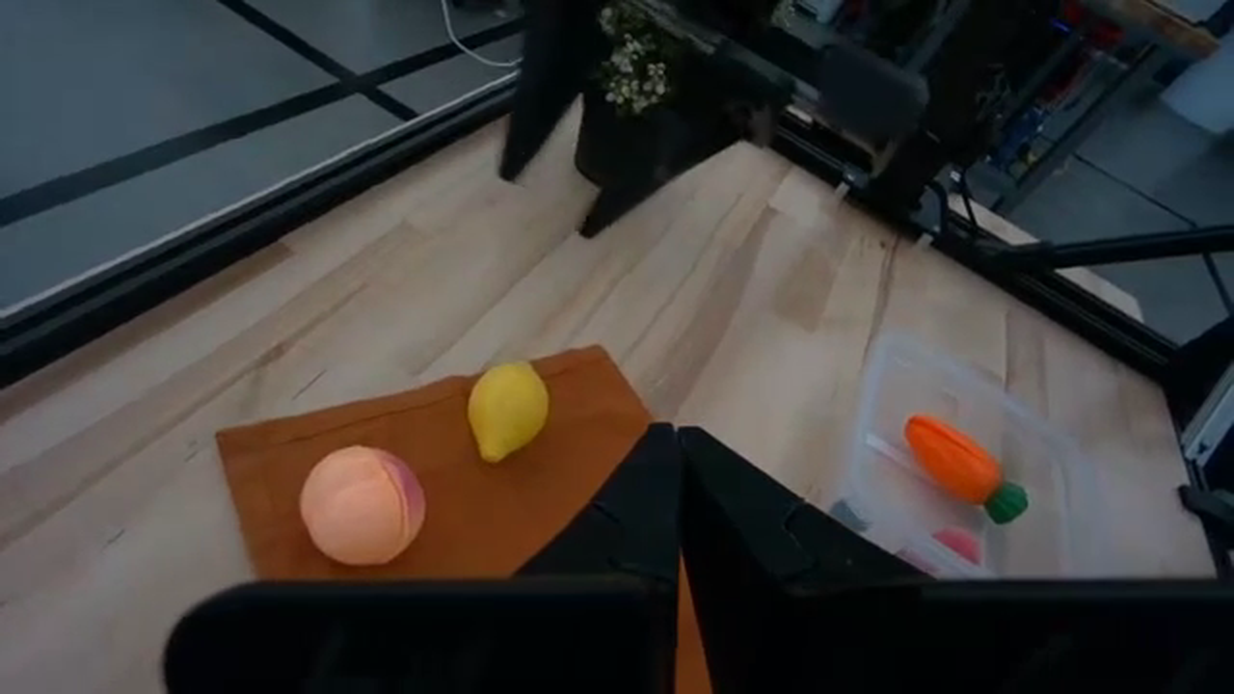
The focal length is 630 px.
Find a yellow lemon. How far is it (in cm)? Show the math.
Pixel: (506, 409)
Edge pixels: (468, 423), (549, 396)
Size in pixels = sqrt((549 - 468)^2 + (423 - 396)^2) = 85 px
Actual size ≈ 4.6 cm
Distance = focal length * actual size / size in pixels = 630 * 4.6 / 85 = 34.1 cm
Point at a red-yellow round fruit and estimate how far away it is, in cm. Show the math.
Pixel: (361, 504)
Edge pixels: (299, 506), (425, 506)
Size in pixels = 425 - 299 = 126 px
Actual size ≈ 5.2 cm
Distance = focal length * actual size / size in pixels = 630 * 5.2 / 126 = 26.0 cm
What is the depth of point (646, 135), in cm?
50.1
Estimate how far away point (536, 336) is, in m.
0.420
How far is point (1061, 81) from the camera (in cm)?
312.9
